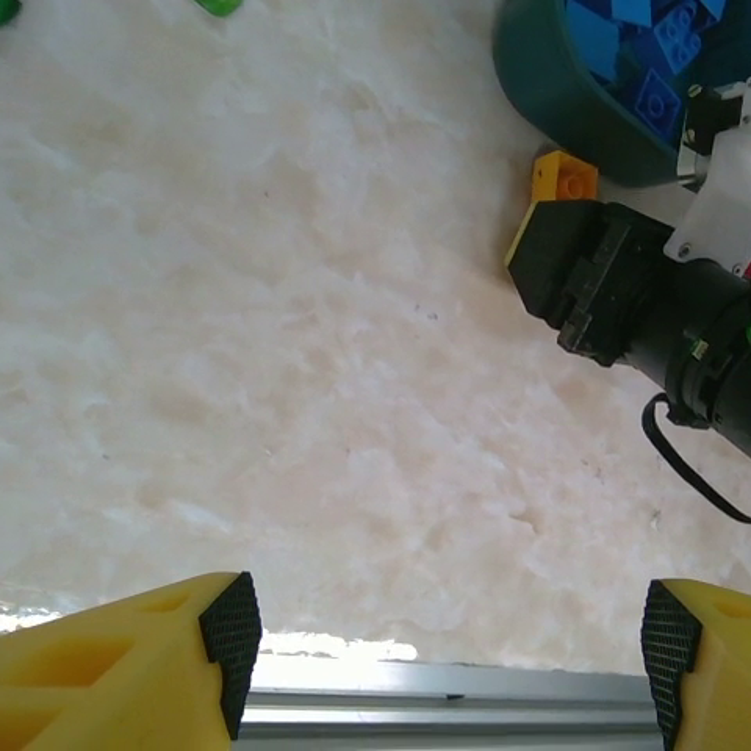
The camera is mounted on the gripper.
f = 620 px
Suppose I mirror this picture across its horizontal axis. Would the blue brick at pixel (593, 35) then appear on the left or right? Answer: right
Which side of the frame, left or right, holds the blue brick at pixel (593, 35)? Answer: right
